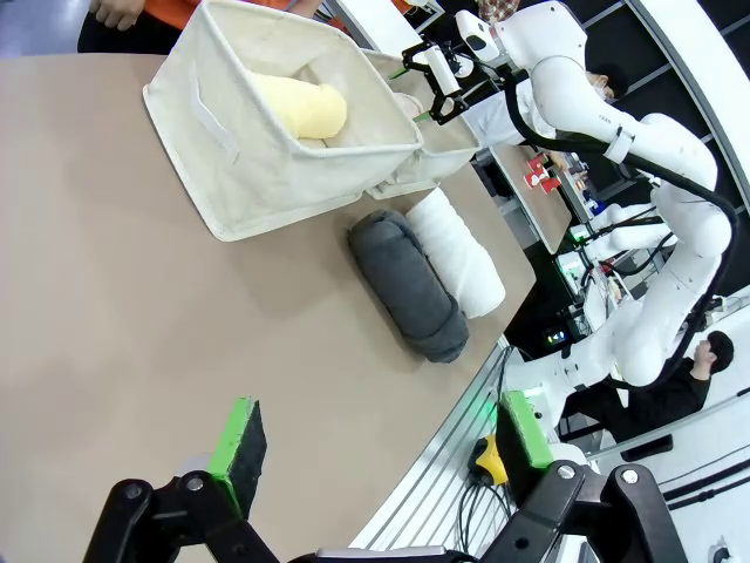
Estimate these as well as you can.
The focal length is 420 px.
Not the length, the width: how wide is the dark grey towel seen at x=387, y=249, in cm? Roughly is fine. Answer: 7 centimetres
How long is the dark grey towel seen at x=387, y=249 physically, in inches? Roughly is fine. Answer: 8 inches
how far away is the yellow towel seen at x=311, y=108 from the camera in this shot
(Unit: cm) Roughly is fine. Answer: 51 centimetres
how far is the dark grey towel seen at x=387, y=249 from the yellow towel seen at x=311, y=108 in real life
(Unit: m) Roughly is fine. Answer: 0.21 metres
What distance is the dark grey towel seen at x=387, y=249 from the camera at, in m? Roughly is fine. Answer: 0.51 metres
